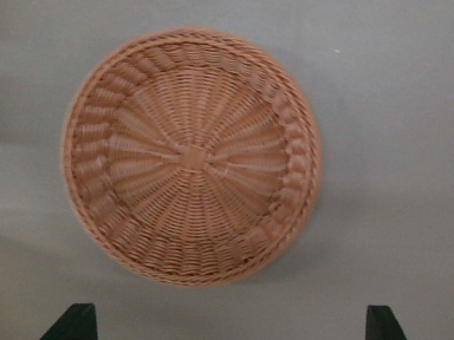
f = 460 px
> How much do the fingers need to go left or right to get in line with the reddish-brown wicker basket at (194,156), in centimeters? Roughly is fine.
8 cm left to line up with the reddish-brown wicker basket at (194,156).
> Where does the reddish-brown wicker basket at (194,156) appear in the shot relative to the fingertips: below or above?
In the shot, the reddish-brown wicker basket at (194,156) is above the fingertips.
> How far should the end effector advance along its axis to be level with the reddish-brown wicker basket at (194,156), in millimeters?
That'd be 397 mm.
